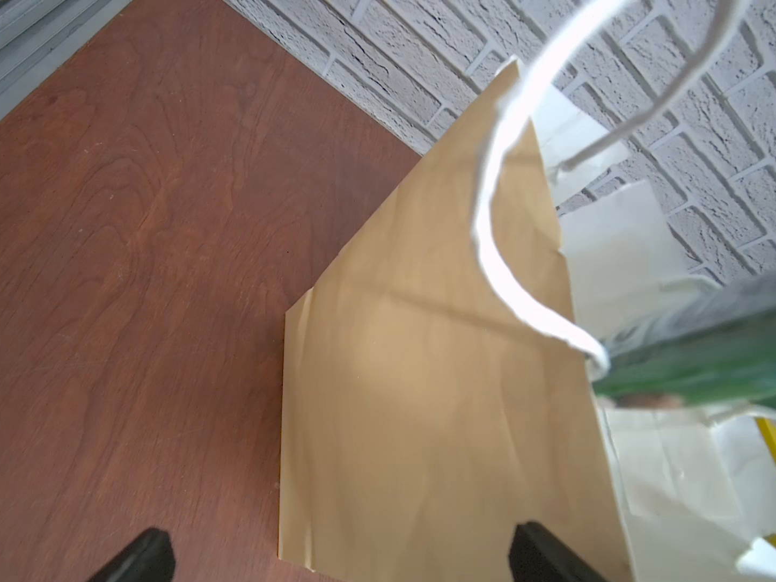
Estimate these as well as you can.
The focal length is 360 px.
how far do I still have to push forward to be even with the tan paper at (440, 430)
6.5 cm

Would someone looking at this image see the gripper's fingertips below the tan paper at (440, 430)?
yes

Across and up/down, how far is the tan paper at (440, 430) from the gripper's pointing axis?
right: 4.3 cm, down: 2.6 cm

